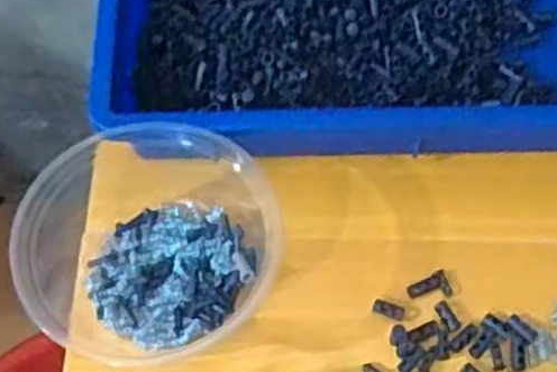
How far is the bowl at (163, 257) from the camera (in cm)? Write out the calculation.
Edges: (9, 244), (282, 244)
Actual span: about 15.2 cm
Span in pixels = 282 - 9 = 273 px
Focal length: about 840 px
Distance from the camera = focal length * actual span / span in pixels = 840 * 15.2 / 273 = 46.8 cm
